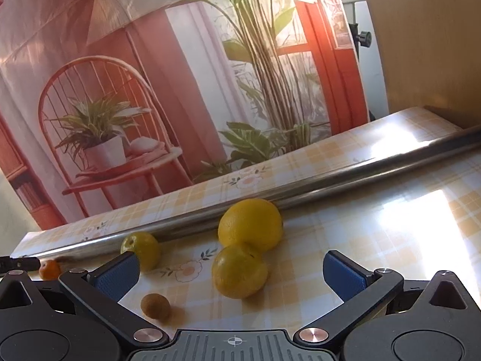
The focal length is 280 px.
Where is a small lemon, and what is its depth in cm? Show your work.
Pixel: (240, 271)
Edges: (211, 274), (268, 269)
Apparent size = sqrt((268 - 211)**2 + (274 - 269)**2) = 57 px
True size ~ 4.7 cm
Distance from the camera = focal length * true size / apparent size = 280 * 4.7 / 57 = 23.1 cm
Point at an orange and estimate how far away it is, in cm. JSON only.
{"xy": [49, 270], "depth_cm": 34.4}
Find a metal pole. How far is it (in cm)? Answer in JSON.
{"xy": [376, 170], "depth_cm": 27.8}
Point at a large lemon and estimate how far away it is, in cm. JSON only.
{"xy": [249, 224], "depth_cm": 24.6}
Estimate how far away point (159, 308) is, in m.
0.235
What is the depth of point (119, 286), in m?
0.107
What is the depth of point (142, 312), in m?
0.256
